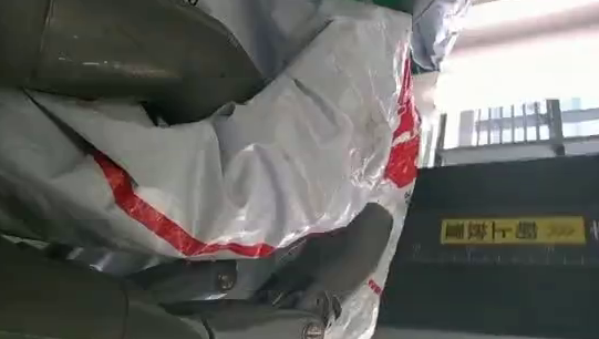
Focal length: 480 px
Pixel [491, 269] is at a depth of 13 in.
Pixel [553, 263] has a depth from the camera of 12 in.
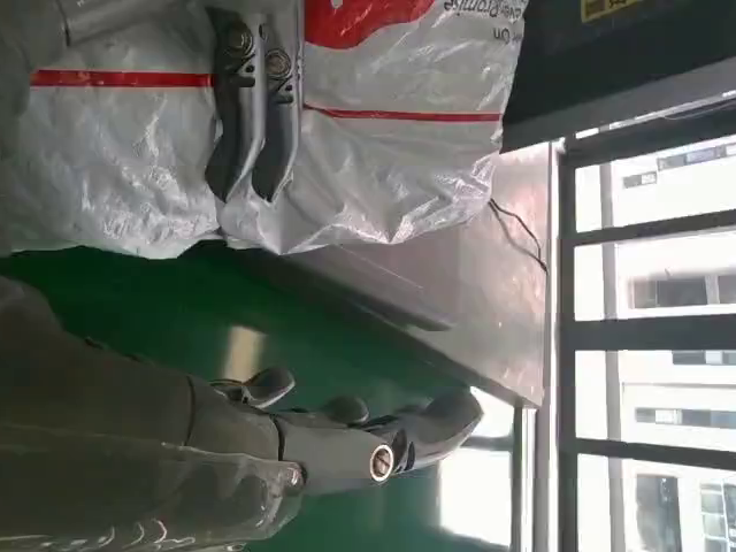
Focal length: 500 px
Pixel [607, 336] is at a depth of 106 in.
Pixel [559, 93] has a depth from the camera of 15 in.
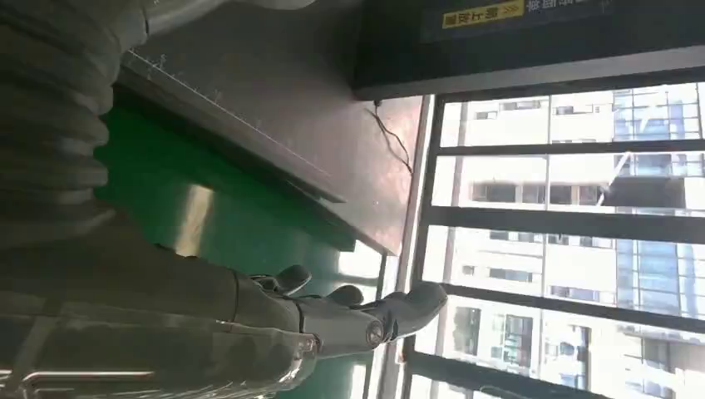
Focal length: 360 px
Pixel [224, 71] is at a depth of 12 in.
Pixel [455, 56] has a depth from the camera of 17 in.
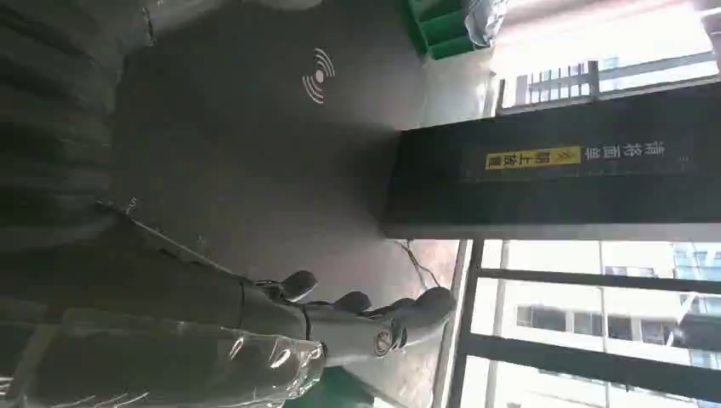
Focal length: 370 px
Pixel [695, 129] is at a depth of 12 in.
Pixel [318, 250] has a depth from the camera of 14 in.
